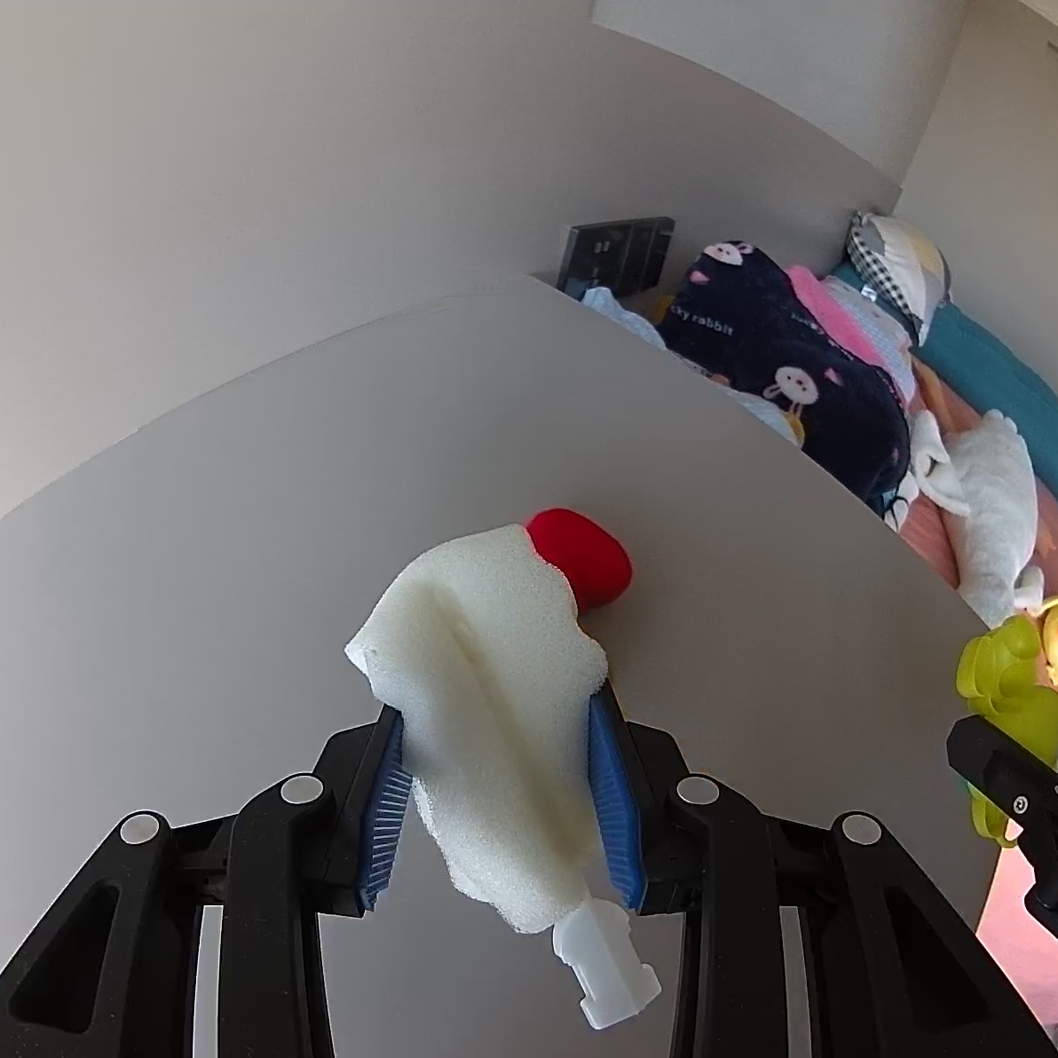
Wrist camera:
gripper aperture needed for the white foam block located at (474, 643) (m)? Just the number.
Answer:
0.041
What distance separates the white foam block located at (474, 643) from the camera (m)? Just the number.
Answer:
0.108
